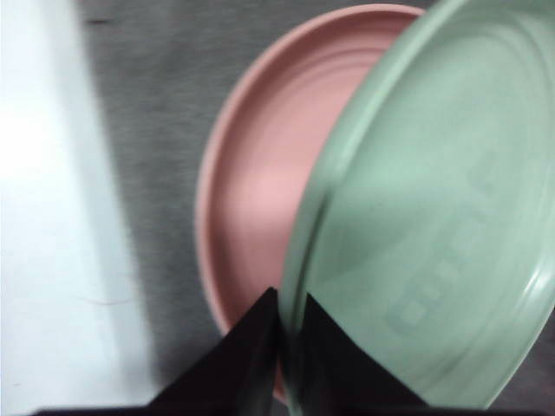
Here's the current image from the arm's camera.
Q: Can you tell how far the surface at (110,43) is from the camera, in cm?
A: Close to 17.5 cm.
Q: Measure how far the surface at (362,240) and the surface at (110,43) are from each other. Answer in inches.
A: Somewhere around 5.5 in.
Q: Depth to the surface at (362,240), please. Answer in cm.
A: The depth is 13.8 cm.
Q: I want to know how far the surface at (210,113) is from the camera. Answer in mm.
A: Around 190 mm.
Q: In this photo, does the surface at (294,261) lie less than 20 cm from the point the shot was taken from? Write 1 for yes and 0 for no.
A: 1
